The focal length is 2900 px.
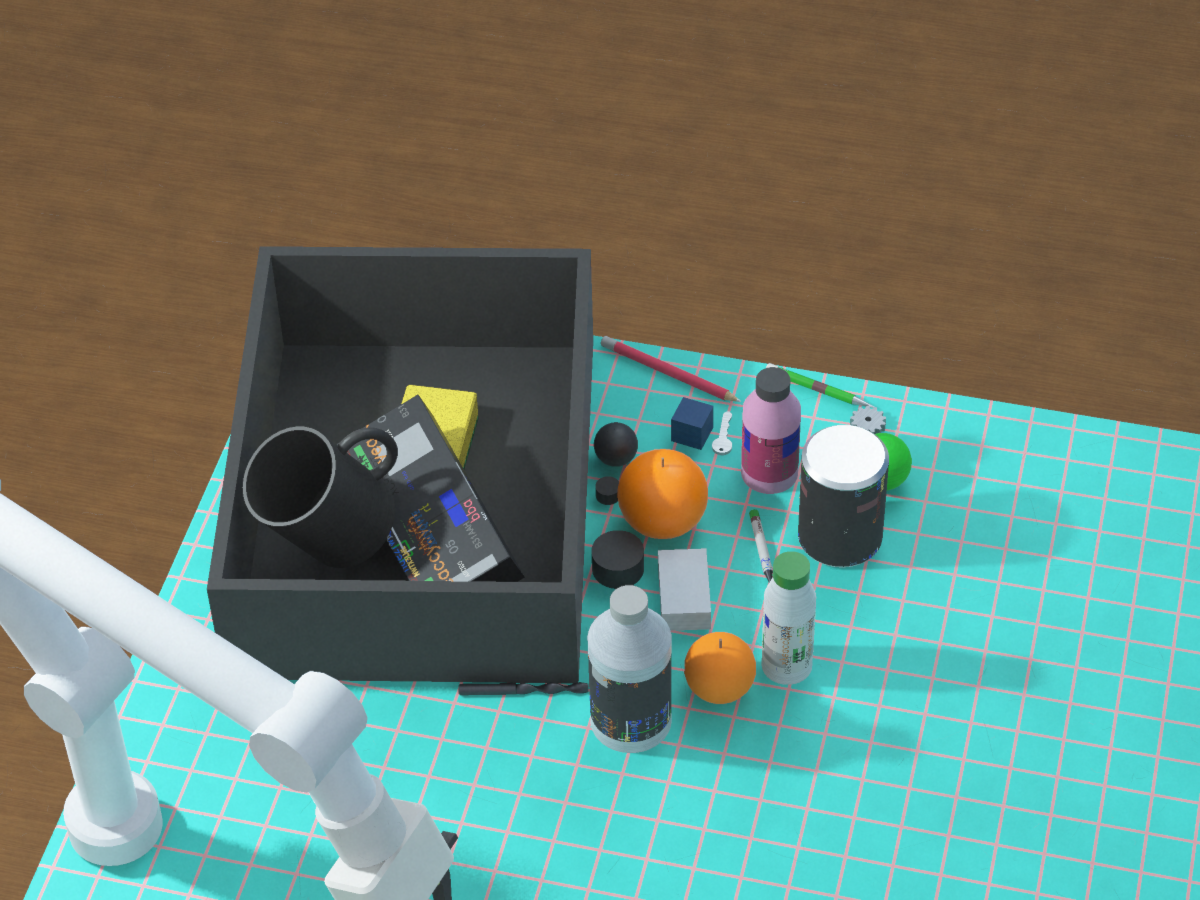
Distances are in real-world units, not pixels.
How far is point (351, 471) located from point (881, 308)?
1.36m

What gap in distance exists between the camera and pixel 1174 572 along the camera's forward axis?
8.219 feet

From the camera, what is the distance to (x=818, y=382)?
2651 millimetres

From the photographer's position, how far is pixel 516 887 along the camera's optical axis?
2302mm

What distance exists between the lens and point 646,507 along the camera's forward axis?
8.180ft

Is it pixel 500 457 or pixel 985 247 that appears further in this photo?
pixel 985 247

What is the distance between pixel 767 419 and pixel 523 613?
297 millimetres

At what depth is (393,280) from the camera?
8.649 feet

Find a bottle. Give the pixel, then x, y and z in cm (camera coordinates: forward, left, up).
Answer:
(789, 620), at (236.8, -15.5, -13.9)

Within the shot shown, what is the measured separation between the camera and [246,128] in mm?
3893

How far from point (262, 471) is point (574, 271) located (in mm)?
363

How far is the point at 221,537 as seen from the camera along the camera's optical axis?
2394 millimetres

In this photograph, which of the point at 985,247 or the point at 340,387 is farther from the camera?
the point at 985,247

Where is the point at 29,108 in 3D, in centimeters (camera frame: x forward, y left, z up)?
(392.8, 77.3, 46.3)

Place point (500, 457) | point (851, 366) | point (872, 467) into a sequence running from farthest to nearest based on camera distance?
point (851, 366)
point (500, 457)
point (872, 467)

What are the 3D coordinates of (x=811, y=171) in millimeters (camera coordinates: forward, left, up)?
(3815, -278, 366)

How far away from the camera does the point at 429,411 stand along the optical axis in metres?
2.54

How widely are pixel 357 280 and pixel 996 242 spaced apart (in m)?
1.31
